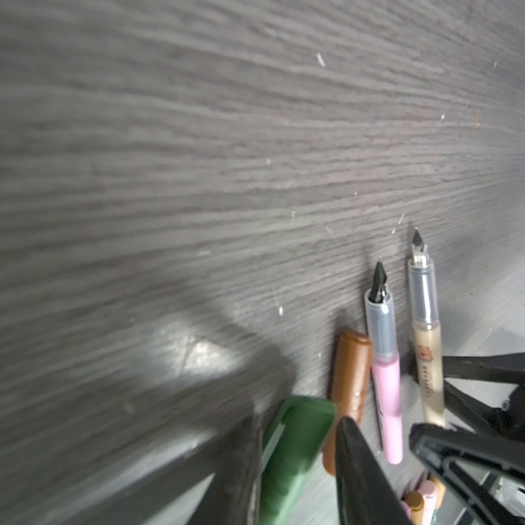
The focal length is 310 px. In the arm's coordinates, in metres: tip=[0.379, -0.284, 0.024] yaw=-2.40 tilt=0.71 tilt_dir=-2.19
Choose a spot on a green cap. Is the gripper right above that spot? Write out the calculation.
Green cap: pixel (292, 446)
Where the gripper would land: (294, 439)
Offset right in the image ≈ -0.002 m
Offset up in the image ≈ 0.001 m
Image right, in the arm's axes = (cos(yaw), sin(yaw)) = (cos(-2.40), sin(-2.40)) = (-0.737, -0.675)
Image up, in the arm's axes = (-sin(yaw), cos(yaw)) = (0.675, -0.737)
Move = offset right * image right + offset up * image up = -0.002 * (-0.737, -0.675) + 0.001 * (0.675, -0.737) = (0.002, 0.001) m
Goal = tip + move = (0.379, -0.284) + (0.002, 0.001) = (0.381, -0.283) m
Length of the move = sqrt(0.002^2 + 0.001^2) = 0.002 m
Lined up (within 0.02 m)? 0.002 < 0.02, so yes
